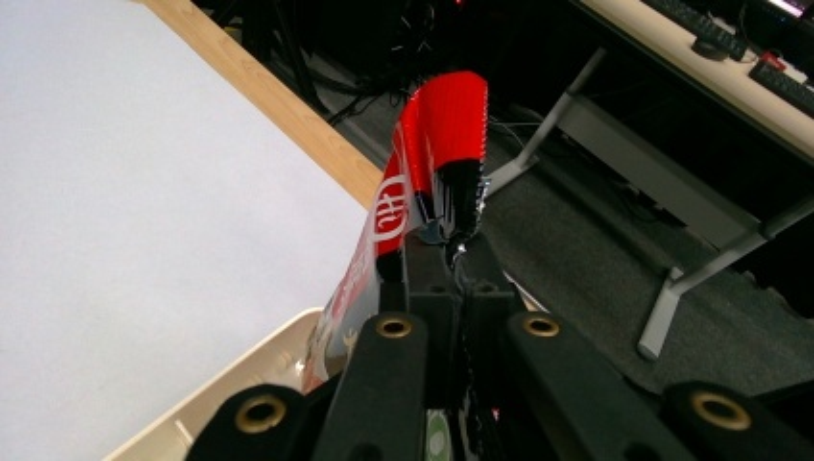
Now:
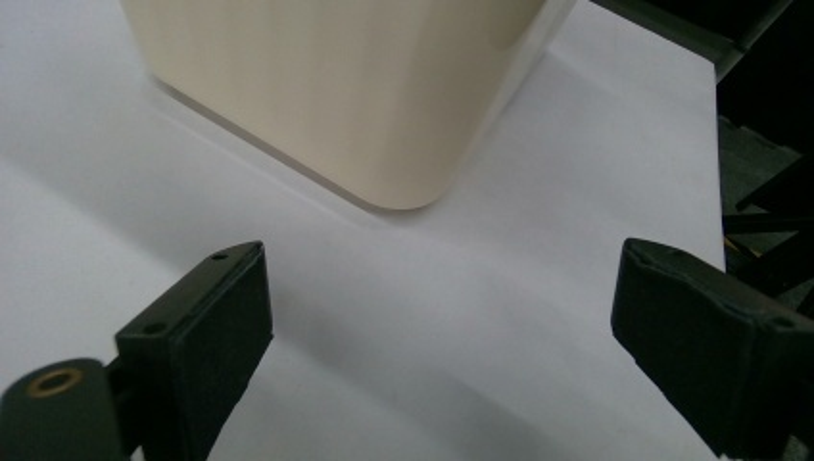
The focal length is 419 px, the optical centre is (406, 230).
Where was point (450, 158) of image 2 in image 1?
out of view
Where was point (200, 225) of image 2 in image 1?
out of view
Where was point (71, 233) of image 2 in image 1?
out of view
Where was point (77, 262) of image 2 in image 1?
out of view
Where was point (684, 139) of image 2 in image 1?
out of view
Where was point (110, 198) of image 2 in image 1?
out of view
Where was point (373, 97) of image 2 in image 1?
out of view
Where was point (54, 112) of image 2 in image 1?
out of view
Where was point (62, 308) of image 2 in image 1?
out of view
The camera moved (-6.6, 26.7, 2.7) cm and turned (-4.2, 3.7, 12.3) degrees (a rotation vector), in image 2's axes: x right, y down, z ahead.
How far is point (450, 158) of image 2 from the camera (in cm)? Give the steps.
Match in image 1: out of view, so can't triangulate
Depth ~ 12.5 cm
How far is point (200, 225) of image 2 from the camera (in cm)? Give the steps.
Match in image 1: out of view, so can't triangulate
Depth ~ 13.0 cm
